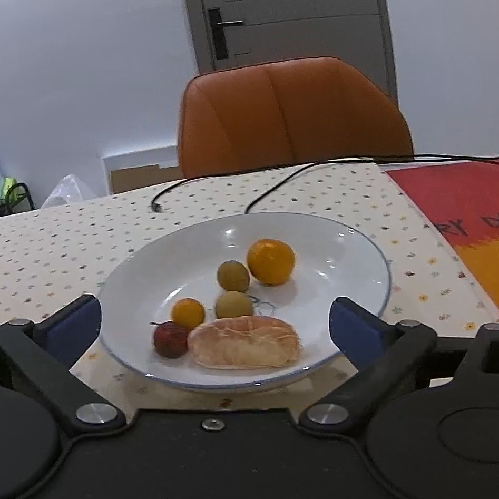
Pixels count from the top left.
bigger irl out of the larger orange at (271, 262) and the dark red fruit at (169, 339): the larger orange
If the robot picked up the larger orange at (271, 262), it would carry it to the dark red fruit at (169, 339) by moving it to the left in the frame.
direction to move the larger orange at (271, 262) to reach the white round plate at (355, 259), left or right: right
